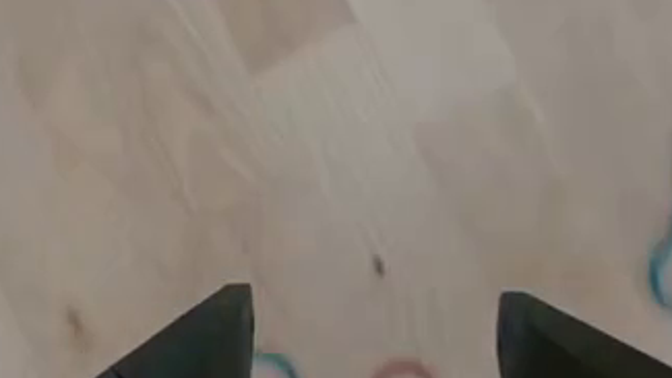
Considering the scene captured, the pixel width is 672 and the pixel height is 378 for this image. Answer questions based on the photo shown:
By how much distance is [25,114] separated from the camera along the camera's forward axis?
11.25 inches

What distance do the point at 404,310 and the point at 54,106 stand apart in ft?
0.56

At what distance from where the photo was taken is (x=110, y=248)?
0.912 ft

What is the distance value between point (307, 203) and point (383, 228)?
32 millimetres

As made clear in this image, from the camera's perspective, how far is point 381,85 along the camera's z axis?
0.26 m

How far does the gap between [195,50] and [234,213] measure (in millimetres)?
69

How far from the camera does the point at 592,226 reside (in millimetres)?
250

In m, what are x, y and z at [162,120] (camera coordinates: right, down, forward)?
(-0.072, -0.028, 0.277)

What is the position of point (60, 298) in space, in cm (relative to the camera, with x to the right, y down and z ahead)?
(-11.7, 4.7, 28.0)

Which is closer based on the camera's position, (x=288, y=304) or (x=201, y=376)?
(x=201, y=376)

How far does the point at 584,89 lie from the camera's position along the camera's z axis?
0.829ft

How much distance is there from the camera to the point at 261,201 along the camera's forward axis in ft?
0.88

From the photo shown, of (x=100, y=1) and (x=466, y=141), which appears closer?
(x=466, y=141)

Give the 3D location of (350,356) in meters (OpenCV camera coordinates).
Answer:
(0.005, 0.065, 0.261)

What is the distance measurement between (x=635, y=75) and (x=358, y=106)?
10.3cm

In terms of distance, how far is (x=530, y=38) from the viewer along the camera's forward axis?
0.840 ft

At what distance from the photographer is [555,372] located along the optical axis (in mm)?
87

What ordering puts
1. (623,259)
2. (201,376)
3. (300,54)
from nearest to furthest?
(201,376) < (623,259) < (300,54)

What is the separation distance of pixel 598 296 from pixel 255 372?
13.5 centimetres

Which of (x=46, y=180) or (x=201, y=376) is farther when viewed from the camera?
(x=46, y=180)

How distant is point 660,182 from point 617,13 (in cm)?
6.5

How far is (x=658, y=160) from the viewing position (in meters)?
0.25

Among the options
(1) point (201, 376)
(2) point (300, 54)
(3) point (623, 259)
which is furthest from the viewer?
(2) point (300, 54)
